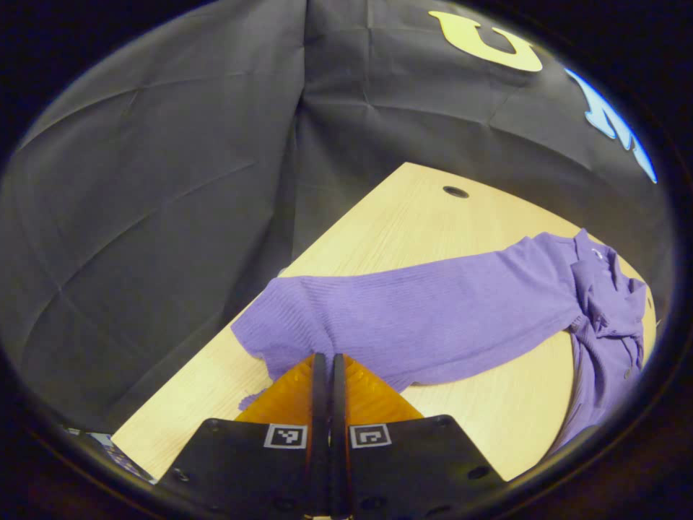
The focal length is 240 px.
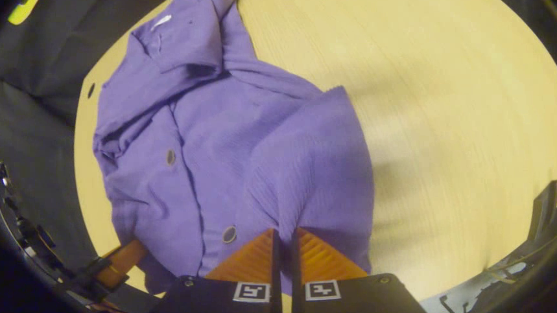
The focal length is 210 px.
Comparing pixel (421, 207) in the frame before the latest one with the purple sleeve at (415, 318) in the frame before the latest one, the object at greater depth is pixel (421, 207) in the frame before the latest one.
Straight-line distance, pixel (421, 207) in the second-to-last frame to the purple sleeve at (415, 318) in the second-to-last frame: 238 mm.
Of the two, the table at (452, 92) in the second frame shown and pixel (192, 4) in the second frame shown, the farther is pixel (192, 4) in the second frame shown.
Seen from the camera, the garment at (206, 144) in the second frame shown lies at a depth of 203 mm.
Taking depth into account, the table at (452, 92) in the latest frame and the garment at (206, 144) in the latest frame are 240 mm apart.
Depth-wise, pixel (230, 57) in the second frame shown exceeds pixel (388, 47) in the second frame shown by 48 mm.
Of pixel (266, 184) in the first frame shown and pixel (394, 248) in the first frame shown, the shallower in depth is pixel (394, 248) in the first frame shown.
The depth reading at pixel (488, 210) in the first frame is 389 mm.
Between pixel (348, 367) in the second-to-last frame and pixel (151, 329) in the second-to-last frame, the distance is 593 mm.
